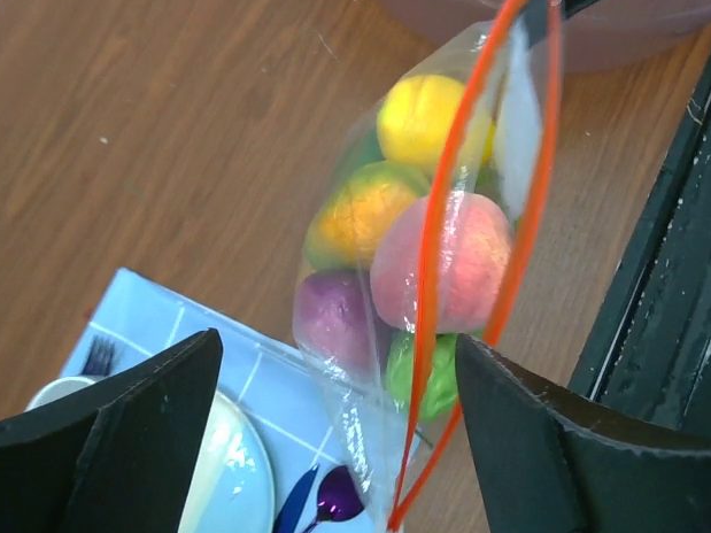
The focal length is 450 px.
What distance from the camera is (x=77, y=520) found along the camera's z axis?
0.239 ft

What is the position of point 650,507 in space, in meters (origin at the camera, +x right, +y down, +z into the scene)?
(0.036, 0.029, 0.053)

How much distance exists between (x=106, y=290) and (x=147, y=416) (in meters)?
0.37

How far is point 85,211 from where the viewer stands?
43.6 centimetres

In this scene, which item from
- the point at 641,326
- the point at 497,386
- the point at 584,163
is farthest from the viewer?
the point at 584,163

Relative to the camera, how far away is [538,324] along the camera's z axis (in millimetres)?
381

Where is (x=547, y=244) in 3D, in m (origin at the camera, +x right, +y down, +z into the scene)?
(0.170, -0.020, 0.393)

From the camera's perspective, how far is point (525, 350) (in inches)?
14.86

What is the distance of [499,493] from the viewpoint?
104 millimetres

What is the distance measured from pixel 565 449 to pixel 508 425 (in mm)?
26

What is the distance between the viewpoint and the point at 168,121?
447mm

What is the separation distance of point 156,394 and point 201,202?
1.163 ft

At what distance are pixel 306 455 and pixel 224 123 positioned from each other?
31.9 centimetres

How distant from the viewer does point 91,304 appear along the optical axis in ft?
1.37

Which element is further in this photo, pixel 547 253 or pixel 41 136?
pixel 41 136

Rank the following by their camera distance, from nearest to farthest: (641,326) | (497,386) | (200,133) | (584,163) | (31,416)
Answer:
(31,416), (497,386), (641,326), (584,163), (200,133)

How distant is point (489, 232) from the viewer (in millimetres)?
201

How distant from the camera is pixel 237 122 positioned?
440 millimetres

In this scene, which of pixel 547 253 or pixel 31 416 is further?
pixel 547 253

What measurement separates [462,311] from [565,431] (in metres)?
0.13

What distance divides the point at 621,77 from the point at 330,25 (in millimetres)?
287

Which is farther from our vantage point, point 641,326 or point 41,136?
point 41,136

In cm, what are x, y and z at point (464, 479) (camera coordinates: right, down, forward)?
(8.9, 17.5, 36.2)
